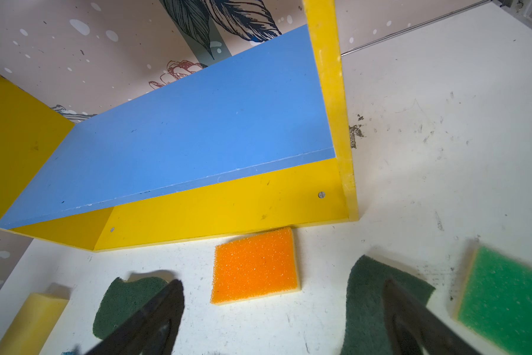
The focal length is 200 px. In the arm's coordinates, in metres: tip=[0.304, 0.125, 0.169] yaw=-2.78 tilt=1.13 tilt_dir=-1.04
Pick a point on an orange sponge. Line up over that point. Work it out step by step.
Orange sponge: pixel (256, 266)
Going straight down, the gripper lands at: (332, 314)
Offset right in the picture ≈ -0.085 m
Offset up in the picture ≈ 0.047 m
Picture right, in the arm's axes = (cos(yaw), sin(yaw)) = (cos(-2.78), sin(-2.78)) = (-0.935, -0.354)
Picture up, in the arm's axes = (-sin(yaw), cos(yaw)) = (0.354, -0.935)
Move = offset right × picture right + offset up × picture up = -0.085 × (-0.935, -0.354) + 0.047 × (0.354, -0.935) = (0.096, -0.014) m
New position = tip + move = (0.304, 0.125) + (0.096, -0.014) = (0.400, 0.111) m
Length of the move = √(0.096² + (-0.014)²) = 0.097 m
Lined up before moving (within 0.02 m)? 0.097 ≥ 0.02, so no
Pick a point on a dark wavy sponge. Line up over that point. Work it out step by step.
Dark wavy sponge: pixel (363, 301)
Going straight down, the gripper lands at: (332, 314)
Offset right in the picture ≈ 0.035 m
Offset up in the picture ≈ 0.007 m
Picture right, in the arm's axes = (cos(yaw), sin(yaw)) = (cos(-2.78), sin(-2.78)) = (-0.935, -0.354)
Picture up, in the arm's axes = (-sin(yaw), cos(yaw)) = (0.354, -0.935)
Move = offset right × picture right + offset up × picture up = 0.035 × (-0.935, -0.354) + 0.007 × (0.354, -0.935) = (-0.030, -0.019) m
New position = tip + move = (0.304, 0.125) + (-0.030, -0.019) = (0.274, 0.106) m
Length of the move = √((-0.030)² + (-0.019)²) = 0.036 m
Lined up before moving (within 0.02 m)? 0.036 ≥ 0.02, so no
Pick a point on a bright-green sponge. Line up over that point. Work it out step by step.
Bright-green sponge: pixel (516, 298)
Going straight down, the gripper lands at: (332, 314)
Offset right in the picture ≈ 0.153 m
Offset up in the picture ≈ 0.005 m
Picture right, in the arm's axes = (cos(yaw), sin(yaw)) = (cos(-2.78), sin(-2.78)) = (-0.935, -0.354)
Picture up, in the arm's axes = (-sin(yaw), cos(yaw)) = (0.354, -0.935)
Move = offset right × picture right + offset up × picture up = 0.153 × (-0.935, -0.354) + 0.005 × (0.354, -0.935) = (-0.141, -0.059) m
New position = tip + move = (0.304, 0.125) + (-0.141, -0.059) = (0.163, 0.066) m
Length of the move = √((-0.141)² + (-0.059)²) = 0.153 m
Lined up before moving (within 0.02 m)? 0.153 ≥ 0.02, so no
